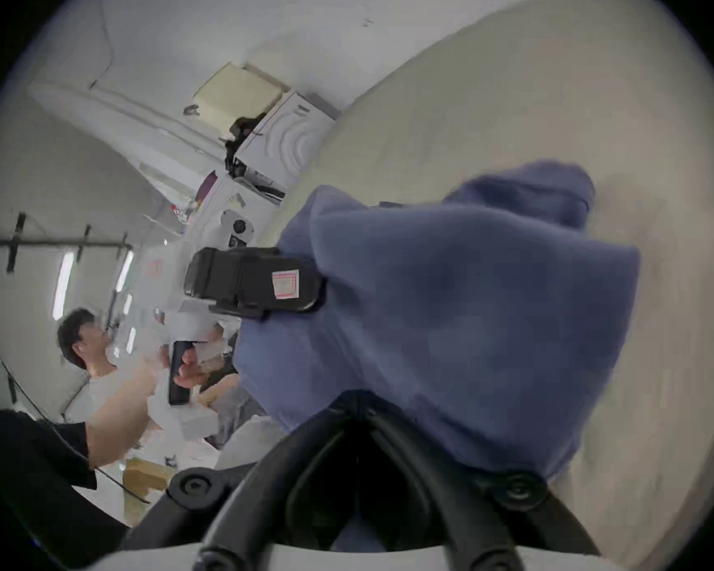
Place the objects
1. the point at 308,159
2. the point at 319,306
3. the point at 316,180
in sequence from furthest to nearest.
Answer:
the point at 308,159 > the point at 316,180 > the point at 319,306

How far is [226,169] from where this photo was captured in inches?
41.19

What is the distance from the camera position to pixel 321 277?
0.464 ft

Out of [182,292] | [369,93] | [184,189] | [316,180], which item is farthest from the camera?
[184,189]

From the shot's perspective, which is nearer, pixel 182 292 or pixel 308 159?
pixel 182 292

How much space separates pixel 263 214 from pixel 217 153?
119.3 centimetres

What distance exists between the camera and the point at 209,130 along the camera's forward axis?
148.0 centimetres

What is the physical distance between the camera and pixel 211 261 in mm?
148

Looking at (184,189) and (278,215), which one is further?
(184,189)

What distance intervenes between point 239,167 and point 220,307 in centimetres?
117.5

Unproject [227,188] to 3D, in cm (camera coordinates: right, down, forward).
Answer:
(-62.7, -47.0, 95.7)

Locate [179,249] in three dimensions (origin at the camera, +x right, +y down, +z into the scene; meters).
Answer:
(-0.156, -0.032, 0.165)

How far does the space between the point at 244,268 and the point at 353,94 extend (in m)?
1.430

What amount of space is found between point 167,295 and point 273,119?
50.19 inches

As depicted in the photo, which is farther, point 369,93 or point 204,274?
point 369,93

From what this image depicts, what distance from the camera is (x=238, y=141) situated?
97.1 centimetres

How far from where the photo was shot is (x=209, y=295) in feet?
0.473

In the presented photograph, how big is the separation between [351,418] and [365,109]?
32.54 inches

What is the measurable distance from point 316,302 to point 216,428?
21.5 cm

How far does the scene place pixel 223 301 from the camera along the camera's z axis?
0.482ft

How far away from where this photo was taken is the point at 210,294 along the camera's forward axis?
144mm

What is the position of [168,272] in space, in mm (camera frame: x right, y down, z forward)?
(-163, -12, 160)

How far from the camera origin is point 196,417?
177 mm
